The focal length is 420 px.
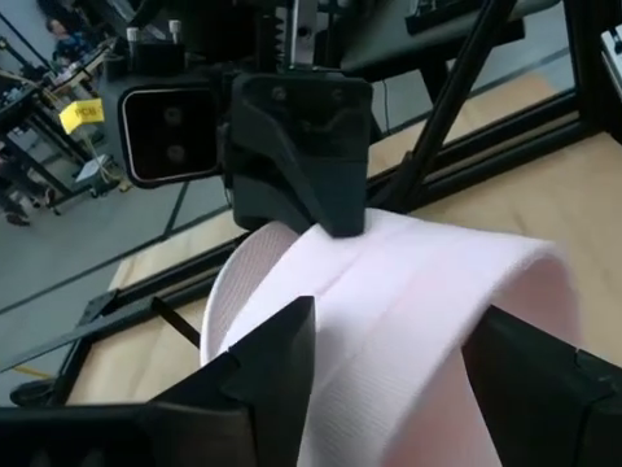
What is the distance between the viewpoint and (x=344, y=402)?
9.3 centimetres

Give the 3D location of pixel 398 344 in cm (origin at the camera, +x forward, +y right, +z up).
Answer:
(9.3, 2.0, -2.5)

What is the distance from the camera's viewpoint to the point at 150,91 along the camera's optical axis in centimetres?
18.8

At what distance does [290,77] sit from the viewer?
0.171 meters

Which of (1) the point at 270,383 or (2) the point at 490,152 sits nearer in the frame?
(1) the point at 270,383

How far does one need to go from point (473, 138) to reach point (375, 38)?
1.213ft

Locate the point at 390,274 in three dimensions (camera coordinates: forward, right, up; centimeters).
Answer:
(11.1, 2.1, -1.1)

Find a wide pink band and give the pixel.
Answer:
(379, 388)

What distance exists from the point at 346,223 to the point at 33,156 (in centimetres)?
442.5

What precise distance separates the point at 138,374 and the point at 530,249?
1.801ft

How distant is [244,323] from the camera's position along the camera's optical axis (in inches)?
5.14

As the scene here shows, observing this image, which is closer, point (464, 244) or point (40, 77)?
point (464, 244)

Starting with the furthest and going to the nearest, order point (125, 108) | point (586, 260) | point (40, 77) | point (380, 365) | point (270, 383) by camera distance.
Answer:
point (40, 77), point (586, 260), point (125, 108), point (380, 365), point (270, 383)

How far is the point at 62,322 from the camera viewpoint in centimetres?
243.5

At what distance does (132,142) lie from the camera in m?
0.193

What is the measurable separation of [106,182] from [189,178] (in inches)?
150.58

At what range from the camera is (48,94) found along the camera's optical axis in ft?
11.530

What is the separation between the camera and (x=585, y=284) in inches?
12.84
